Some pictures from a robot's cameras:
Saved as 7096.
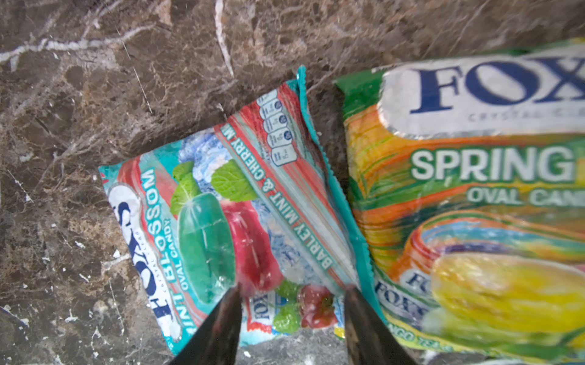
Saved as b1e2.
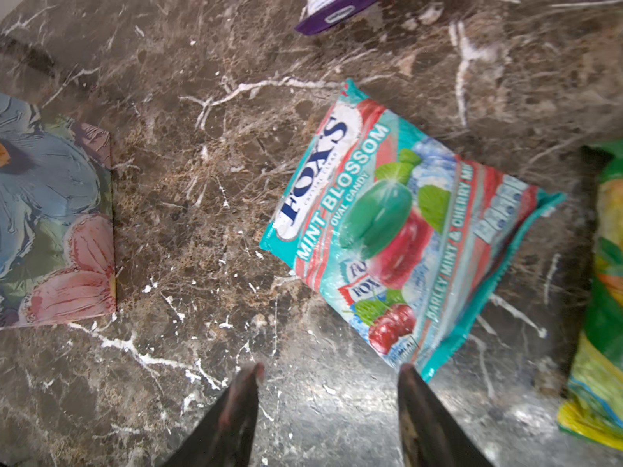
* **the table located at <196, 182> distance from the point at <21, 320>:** 7.2 inches
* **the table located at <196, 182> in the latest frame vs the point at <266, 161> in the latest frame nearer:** The point at <266, 161> in the latest frame
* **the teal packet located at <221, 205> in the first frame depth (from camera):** 4.0 inches
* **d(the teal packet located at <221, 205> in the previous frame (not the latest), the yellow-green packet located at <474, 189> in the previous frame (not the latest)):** 4.1 inches
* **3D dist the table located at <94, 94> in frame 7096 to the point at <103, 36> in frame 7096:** 1.5 inches
